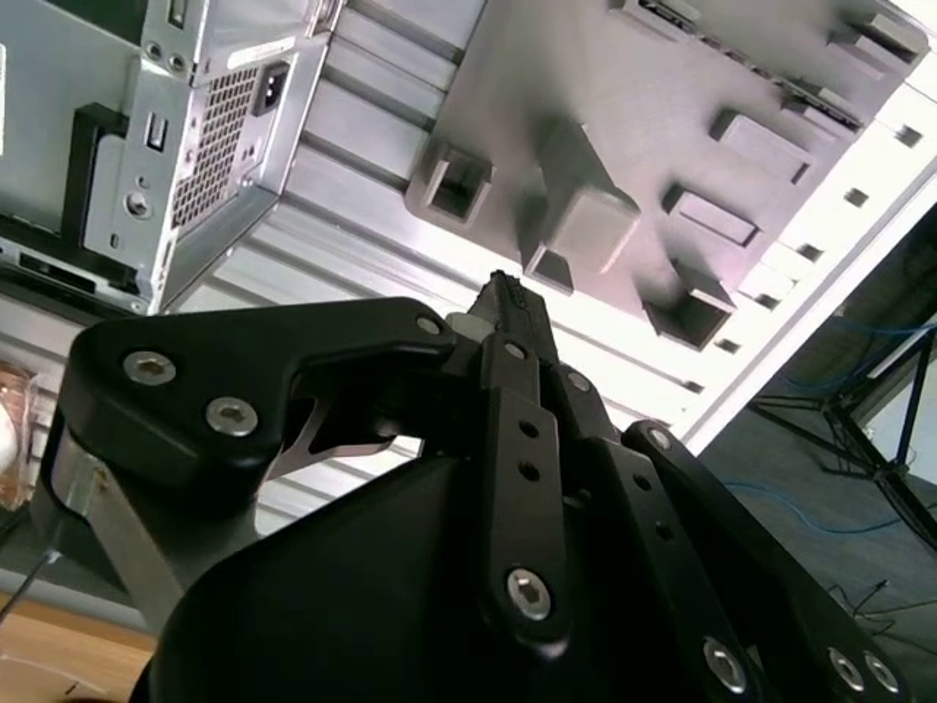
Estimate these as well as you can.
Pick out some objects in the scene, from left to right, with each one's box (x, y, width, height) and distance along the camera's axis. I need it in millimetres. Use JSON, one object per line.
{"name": "metal computer case", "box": [0, 0, 341, 313], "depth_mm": 179}
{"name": "black metal stand", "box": [748, 330, 189, 222], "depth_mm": 1175}

